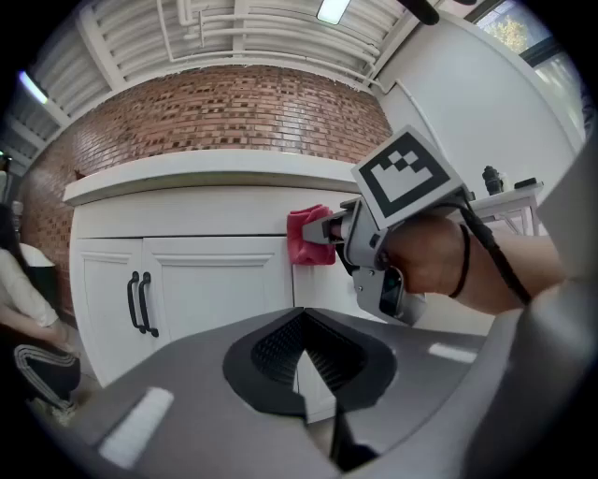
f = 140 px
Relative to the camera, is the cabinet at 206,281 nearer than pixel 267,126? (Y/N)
Y

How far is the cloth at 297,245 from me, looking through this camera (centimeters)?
~22.0 cm

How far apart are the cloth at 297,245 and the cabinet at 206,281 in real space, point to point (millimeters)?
~171 mm

